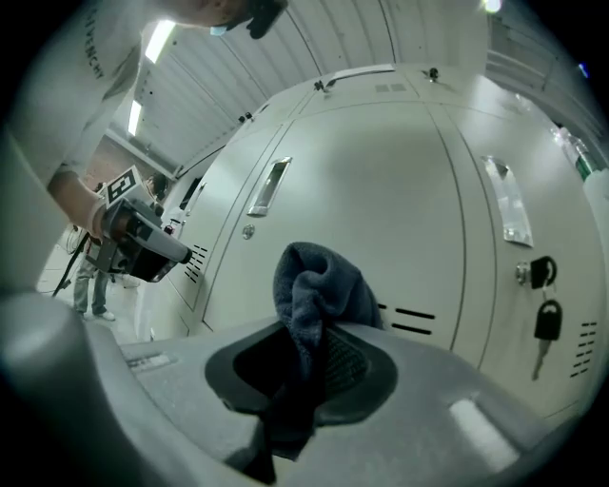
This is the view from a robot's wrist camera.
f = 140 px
### Can you tell how far the cloth located at (318, 285) is from the camera? Reply in plain English.
The cloth located at (318, 285) appears at a camera distance of 3.4 inches.

### Tell me if the point at (216, 326) is farther away than the point at (414, 315). True or false?
True

### Checking: how far is the point at (193, 180) from my camera right now? Reply in plain English.
The distance from the camera to the point at (193, 180) is 120.2 inches.

### Kindly provide the distance between the point at (292, 222) and the cloth located at (318, 285). Reply in plain English.
The distance from the point at (292, 222) to the cloth located at (318, 285) is 3.5 inches.

### checking depth order, the point at (231, 152) or the point at (397, 323) nearer the camera? Reply in plain English.
Between the point at (231, 152) and the point at (397, 323), the lens is nearest to the point at (397, 323).

### Depth estimate for the point at (256, 334), please. Reply in plain English.
Looking through the camera, the point at (256, 334) is about 2.8 inches away.

